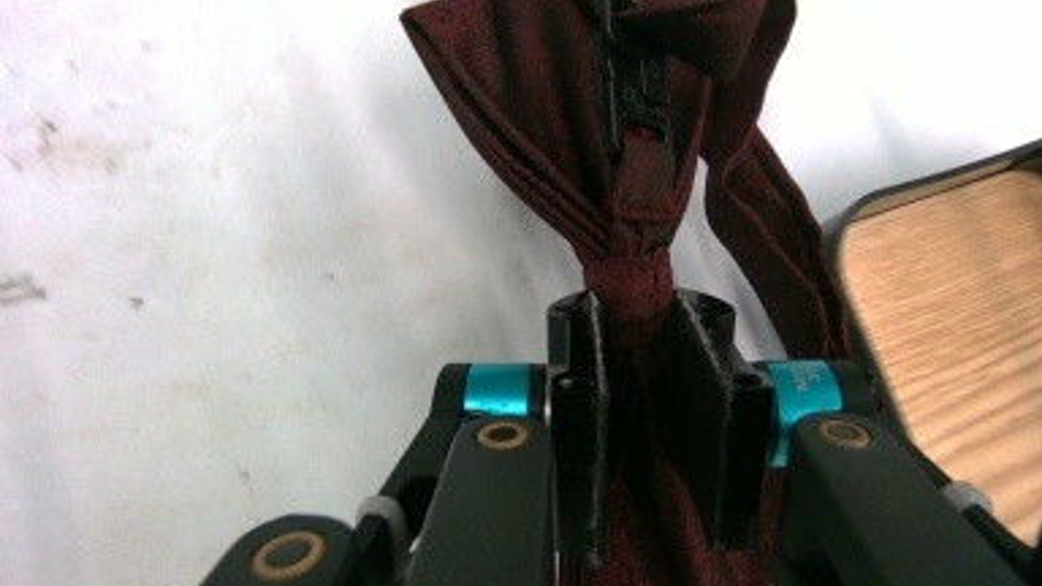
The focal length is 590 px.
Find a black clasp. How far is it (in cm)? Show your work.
Position in the image: (633, 66)
Endpoints: (601, 75), (666, 70)
Apparent span = √((666 − 601)² + (75 − 70)²) = 65 px
Actual span ≈ 1.1 cm
Distance from the camera = focal length × actual span / apparent span = 590 × 1.1 / 65 = 10.0 cm
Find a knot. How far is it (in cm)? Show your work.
Position in the image: (628, 280)
Endpoints: (625, 258), (642, 343)
Apparent span = √((642 − 625)² + (343 − 258)²) = 87 px
Actual span ≈ 1.5 cm
Distance from the camera = focal length × actual span / apparent span = 590 × 1.5 / 87 = 10.2 cm
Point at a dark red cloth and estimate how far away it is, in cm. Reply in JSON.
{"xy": [506, 44], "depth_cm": 9.8}
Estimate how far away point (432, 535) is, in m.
0.053
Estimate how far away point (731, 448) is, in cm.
7.8
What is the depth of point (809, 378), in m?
0.081
